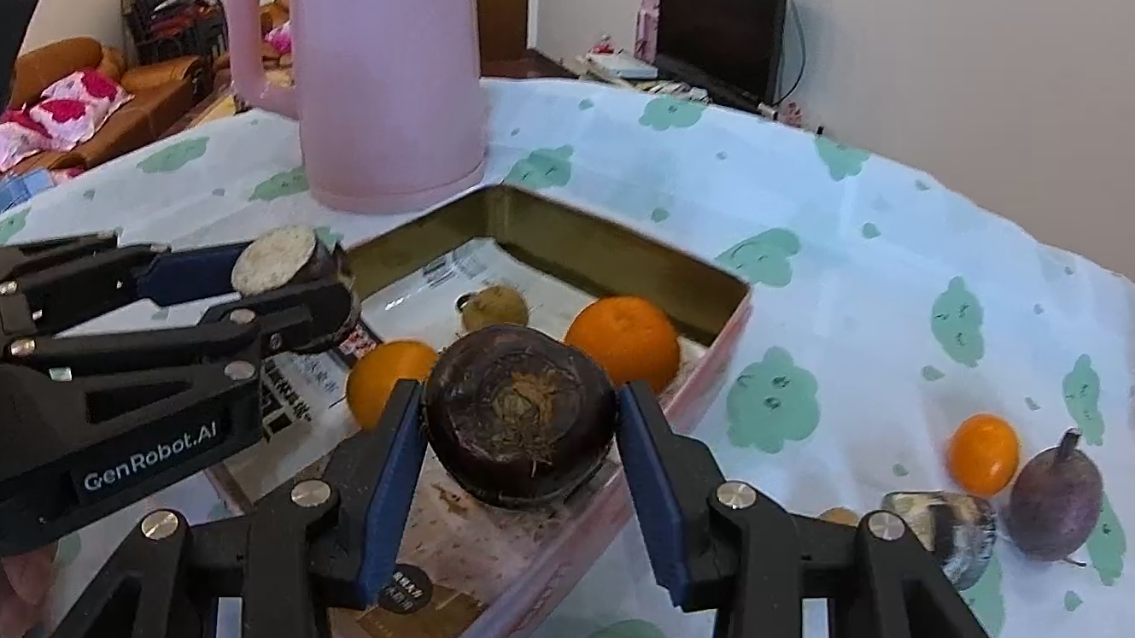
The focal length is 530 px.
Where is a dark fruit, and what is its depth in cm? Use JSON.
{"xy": [519, 411], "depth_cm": 10.5}
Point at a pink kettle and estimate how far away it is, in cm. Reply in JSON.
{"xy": [386, 99], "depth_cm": 31.4}
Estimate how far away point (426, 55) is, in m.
0.310
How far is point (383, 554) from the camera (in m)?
0.074
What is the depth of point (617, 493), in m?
0.132
